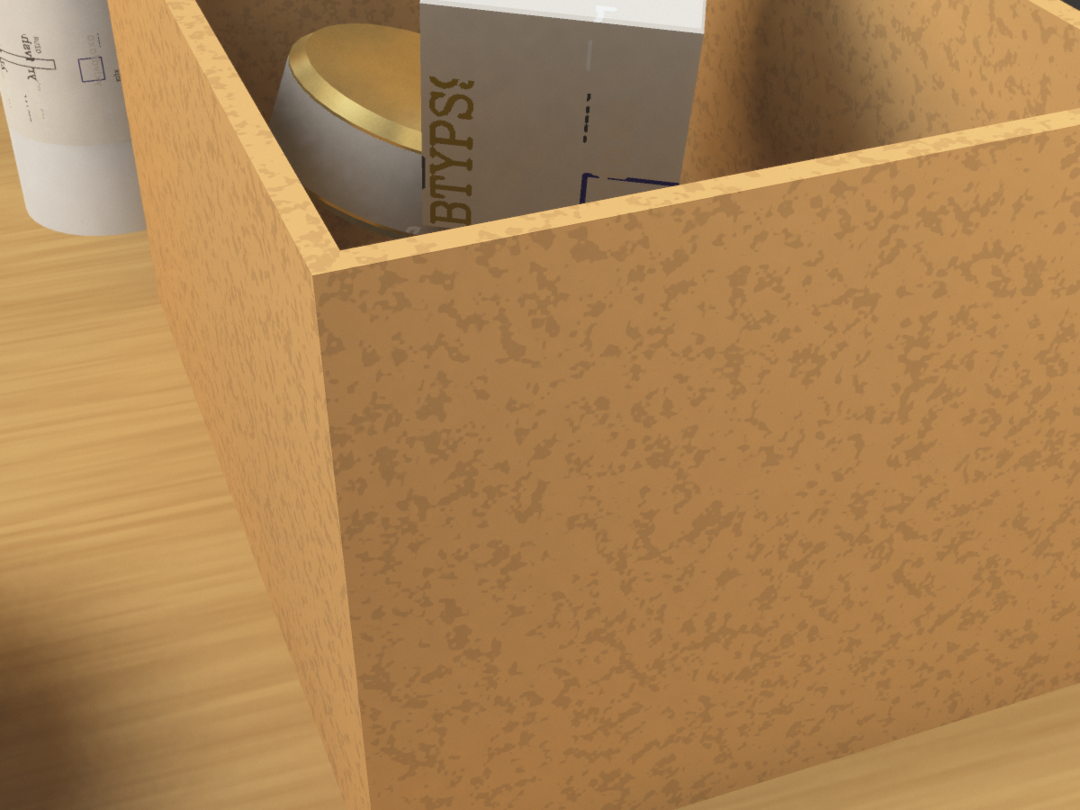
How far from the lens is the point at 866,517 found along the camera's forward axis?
37.3 centimetres

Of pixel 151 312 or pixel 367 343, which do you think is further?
pixel 151 312

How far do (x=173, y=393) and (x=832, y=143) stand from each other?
0.238m

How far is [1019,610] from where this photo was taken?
16.26 inches

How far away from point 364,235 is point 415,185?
0.160 meters

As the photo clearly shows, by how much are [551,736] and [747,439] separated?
0.085 m

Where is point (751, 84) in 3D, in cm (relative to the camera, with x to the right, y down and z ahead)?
(7.0, -10.7, 54.0)

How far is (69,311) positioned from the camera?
1.998ft

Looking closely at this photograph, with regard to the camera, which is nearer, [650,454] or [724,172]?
[650,454]

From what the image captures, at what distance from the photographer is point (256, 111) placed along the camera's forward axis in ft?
1.134

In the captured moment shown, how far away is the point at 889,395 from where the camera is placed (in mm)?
355

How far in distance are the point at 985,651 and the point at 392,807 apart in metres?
0.158

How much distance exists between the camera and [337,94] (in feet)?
1.531

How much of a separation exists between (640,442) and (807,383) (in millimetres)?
39

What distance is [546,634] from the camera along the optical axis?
35.6 centimetres

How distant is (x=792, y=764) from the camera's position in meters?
0.413

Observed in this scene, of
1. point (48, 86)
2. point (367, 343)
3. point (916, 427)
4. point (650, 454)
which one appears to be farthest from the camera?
point (48, 86)

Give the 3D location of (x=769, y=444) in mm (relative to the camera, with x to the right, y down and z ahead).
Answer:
(49, 8, 350)

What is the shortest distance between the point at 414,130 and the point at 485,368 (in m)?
0.169

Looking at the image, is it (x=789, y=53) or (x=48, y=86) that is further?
(x=48, y=86)

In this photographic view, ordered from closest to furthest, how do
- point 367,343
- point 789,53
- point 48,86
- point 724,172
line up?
point 367,343 < point 789,53 < point 724,172 < point 48,86

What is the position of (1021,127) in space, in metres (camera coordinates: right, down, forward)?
(0.099, -0.057, 0.333)

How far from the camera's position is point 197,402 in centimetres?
55.6
